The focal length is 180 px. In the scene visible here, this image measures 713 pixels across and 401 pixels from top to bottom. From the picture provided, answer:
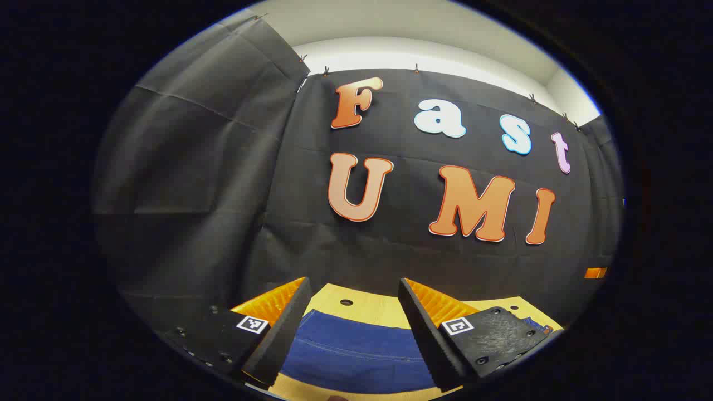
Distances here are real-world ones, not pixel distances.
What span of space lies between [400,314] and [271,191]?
3.265 feet

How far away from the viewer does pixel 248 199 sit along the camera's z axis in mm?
832

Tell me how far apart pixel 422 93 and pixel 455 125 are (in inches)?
10.38

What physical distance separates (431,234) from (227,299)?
4.028 ft

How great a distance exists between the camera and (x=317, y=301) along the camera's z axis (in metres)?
0.720

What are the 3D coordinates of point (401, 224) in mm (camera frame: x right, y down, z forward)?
(193, 106, 822)

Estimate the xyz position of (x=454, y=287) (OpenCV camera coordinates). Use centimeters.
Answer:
(51.5, 51.3, 78.5)

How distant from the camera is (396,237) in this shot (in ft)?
2.727

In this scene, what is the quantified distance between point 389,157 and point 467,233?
559 millimetres

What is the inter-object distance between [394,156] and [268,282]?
1.115 meters

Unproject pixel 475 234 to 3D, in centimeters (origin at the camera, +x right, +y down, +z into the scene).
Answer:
(56.7, 16.8, 74.7)

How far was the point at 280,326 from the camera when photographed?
2.76 inches

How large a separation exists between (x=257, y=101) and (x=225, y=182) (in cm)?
53.4

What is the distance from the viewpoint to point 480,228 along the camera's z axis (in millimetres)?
730

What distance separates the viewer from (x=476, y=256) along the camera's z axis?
0.750 metres

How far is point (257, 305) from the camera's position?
88mm

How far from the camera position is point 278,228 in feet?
3.102

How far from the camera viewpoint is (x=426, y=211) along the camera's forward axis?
793 millimetres
